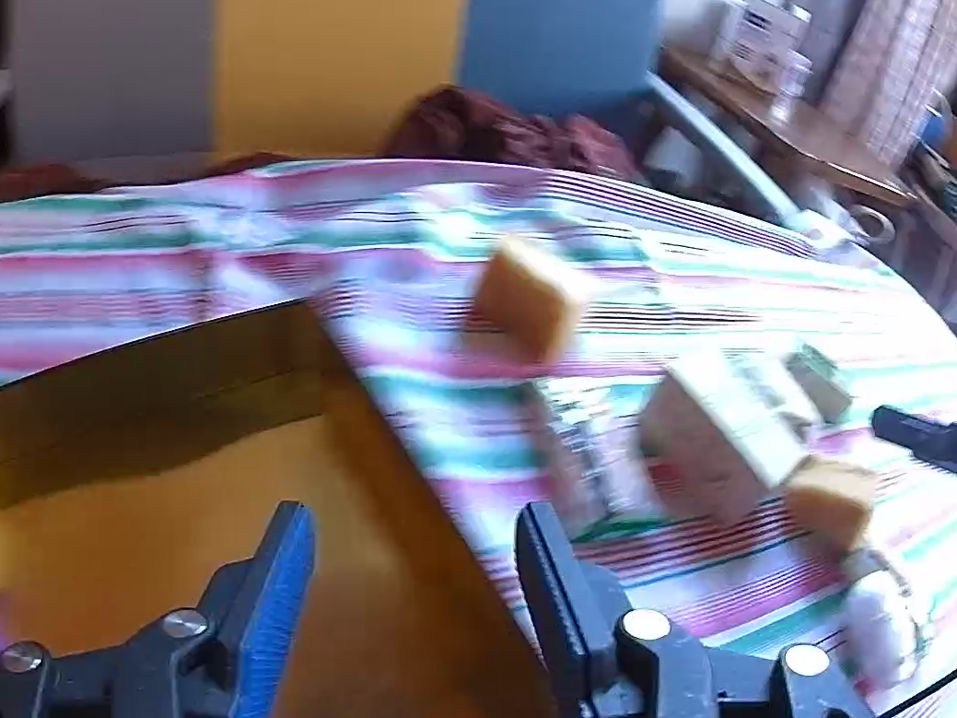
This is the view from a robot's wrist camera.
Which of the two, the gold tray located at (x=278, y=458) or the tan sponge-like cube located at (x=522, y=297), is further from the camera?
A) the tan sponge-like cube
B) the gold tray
A
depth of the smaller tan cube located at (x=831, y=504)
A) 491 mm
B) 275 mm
B
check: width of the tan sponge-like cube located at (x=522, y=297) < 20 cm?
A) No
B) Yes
B
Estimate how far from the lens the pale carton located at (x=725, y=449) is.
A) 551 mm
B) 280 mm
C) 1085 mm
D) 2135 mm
B
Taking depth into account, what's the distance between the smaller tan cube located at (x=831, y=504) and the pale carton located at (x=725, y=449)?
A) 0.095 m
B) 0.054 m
A
